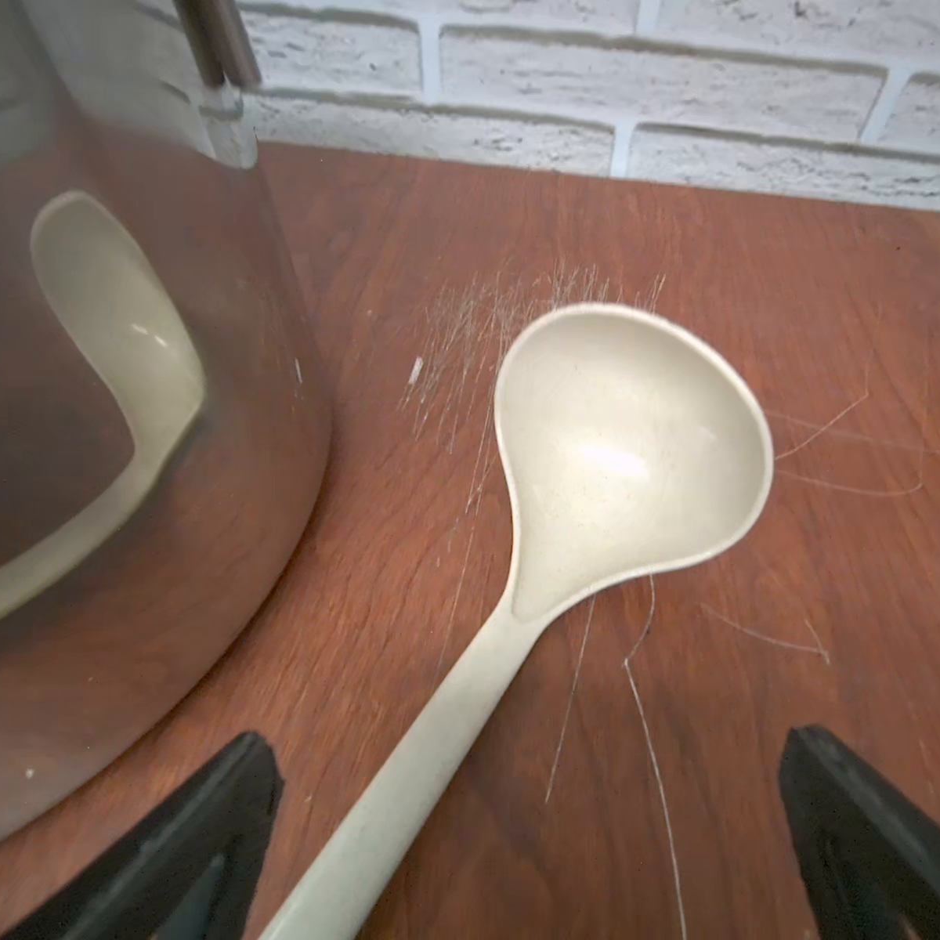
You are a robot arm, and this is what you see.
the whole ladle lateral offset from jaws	right: 34 millimetres
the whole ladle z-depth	199 millimetres
